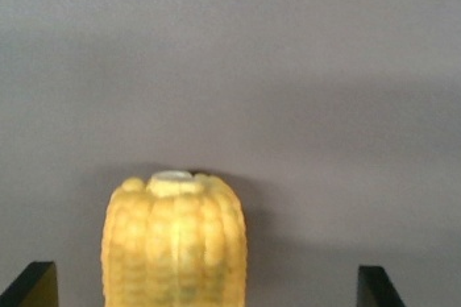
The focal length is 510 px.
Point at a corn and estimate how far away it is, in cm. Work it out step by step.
Pixel: (173, 235)
Edge pixels: (103, 288), (244, 288)
Apparent span = 244 − 103 = 141 px
Physical span ≈ 4.7 cm
Depth = focal length × physical span ÷ apparent span = 510 × 4.7 ÷ 141 = 17.0 cm
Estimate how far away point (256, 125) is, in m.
0.200
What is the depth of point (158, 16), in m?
0.197
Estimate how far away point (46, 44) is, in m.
0.200
